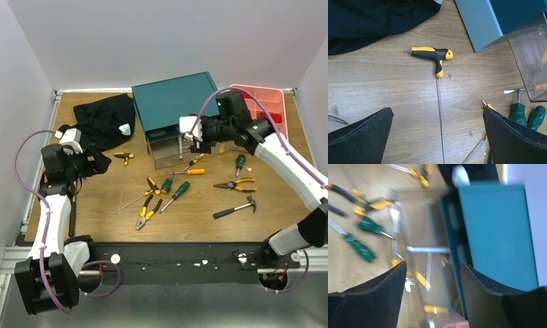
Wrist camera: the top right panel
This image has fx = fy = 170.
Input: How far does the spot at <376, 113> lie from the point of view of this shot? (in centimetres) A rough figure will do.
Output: 13 cm.
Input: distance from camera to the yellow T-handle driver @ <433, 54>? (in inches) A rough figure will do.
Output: 12 in.
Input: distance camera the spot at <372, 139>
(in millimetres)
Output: 110 mm.
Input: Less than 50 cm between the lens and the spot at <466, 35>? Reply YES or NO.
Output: YES.
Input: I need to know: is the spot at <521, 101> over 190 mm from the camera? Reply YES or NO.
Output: YES.
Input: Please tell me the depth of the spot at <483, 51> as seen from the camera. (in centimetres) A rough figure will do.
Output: 36 cm.
